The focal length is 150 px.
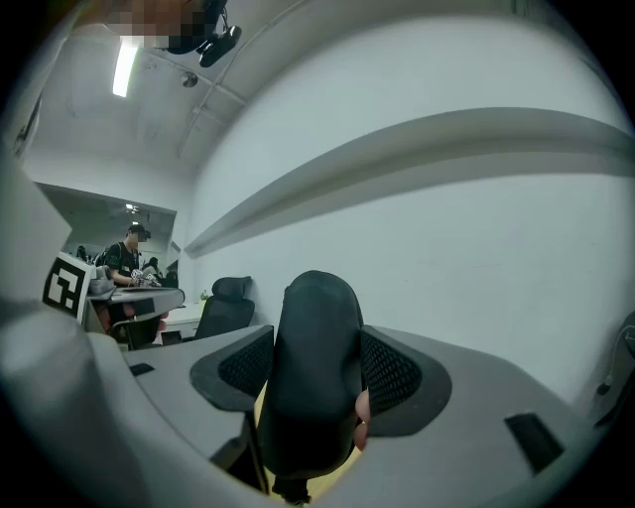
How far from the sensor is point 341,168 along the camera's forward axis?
22.42 inches

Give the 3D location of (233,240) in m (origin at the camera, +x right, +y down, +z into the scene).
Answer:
(-0.706, -0.104, 1.160)

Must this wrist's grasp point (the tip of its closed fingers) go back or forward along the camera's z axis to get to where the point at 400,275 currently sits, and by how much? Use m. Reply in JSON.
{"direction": "forward", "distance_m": 0.351}

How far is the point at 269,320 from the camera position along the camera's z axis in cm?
80.1

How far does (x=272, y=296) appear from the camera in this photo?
2.631 ft

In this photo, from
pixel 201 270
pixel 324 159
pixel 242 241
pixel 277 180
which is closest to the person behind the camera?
pixel 324 159

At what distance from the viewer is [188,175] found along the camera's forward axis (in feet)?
7.15

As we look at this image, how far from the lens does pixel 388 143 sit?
1.385ft

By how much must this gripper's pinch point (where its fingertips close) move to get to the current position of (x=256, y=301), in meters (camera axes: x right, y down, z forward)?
(-0.381, 0.252, 0.779)

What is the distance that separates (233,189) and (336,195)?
727mm

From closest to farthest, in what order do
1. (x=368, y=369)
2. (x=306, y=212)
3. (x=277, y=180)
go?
(x=368, y=369)
(x=277, y=180)
(x=306, y=212)

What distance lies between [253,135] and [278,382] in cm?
131.2

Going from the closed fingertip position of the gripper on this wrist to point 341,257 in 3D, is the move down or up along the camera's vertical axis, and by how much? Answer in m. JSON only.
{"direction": "up", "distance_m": 0.035}

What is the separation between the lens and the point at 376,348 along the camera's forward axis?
0.236 feet

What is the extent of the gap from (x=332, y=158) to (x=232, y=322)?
953 mm

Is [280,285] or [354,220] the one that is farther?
[280,285]

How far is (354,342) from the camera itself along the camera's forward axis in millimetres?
89

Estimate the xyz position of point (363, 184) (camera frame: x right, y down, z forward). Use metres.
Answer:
(0.186, -0.281, 0.564)

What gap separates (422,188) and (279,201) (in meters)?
0.71

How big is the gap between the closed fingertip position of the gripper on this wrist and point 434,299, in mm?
473

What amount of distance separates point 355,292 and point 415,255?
245 millimetres

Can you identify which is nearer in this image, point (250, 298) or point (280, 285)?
point (280, 285)

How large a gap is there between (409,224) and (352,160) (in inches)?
12.78

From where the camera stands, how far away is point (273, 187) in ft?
2.23

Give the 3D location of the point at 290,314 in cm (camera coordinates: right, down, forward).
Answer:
(-1.9, 4.2, 9.8)

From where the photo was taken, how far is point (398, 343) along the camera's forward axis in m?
0.06

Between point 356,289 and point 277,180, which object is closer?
point 356,289
